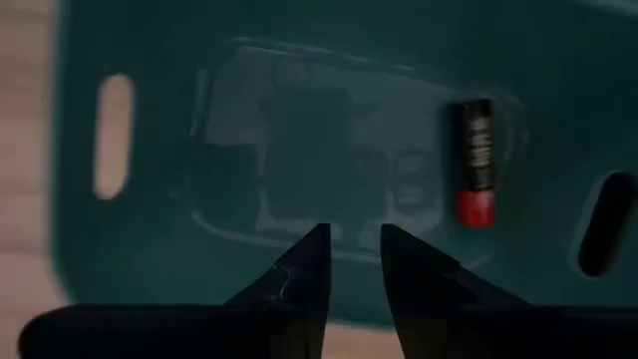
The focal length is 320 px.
> From the wrist camera, does the teal bin near 150,248 show up left or right of the gripper? Tell me briefly.
Left.
> Up or down, and how much, to bring the fingers in line with the teal bin near 150,248 in the wrist camera picture? No need to be exact. Tell me briefly.
The teal bin near 150,248 is 23 mm down.
> Tell me whether the jaws would still fall short of the teal bin near 150,248 once pushed 50 mm along their axis.
no
